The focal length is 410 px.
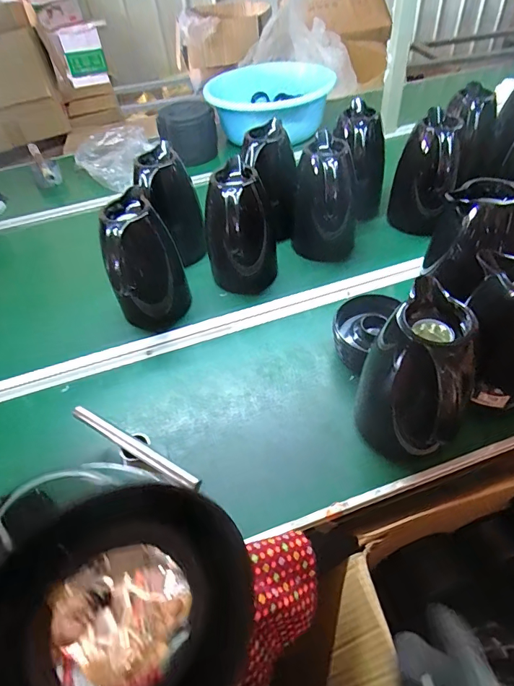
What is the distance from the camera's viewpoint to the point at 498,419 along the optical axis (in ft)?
1.897

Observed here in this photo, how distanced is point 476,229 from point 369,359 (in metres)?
0.270

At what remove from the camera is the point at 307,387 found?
613 mm

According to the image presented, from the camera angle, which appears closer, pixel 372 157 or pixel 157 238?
pixel 157 238

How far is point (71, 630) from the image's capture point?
187 millimetres

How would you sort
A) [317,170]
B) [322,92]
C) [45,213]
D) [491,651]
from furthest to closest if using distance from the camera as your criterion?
[322,92]
[45,213]
[317,170]
[491,651]

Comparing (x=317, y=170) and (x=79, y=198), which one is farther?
(x=79, y=198)

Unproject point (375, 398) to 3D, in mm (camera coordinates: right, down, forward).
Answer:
(147, 69, 507)

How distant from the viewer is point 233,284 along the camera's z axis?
0.789m

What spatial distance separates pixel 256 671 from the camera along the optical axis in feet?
1.180

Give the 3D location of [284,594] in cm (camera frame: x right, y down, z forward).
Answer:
(2.7, 24.9, 40.1)

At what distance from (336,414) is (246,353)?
17.9cm

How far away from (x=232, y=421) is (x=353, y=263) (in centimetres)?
43.5

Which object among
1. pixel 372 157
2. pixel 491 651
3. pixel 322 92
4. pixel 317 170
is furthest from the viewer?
pixel 322 92

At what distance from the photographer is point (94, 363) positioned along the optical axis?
67.0 cm

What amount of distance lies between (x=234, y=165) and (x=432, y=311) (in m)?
0.437

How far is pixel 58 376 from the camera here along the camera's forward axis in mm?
657

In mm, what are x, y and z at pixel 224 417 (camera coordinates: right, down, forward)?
(-47, 109, 590)

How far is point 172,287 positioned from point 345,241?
363 mm

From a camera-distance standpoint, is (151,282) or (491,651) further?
(151,282)

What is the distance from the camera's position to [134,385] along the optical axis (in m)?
0.647

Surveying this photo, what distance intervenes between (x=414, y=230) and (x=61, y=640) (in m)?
0.875

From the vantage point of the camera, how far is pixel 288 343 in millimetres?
670
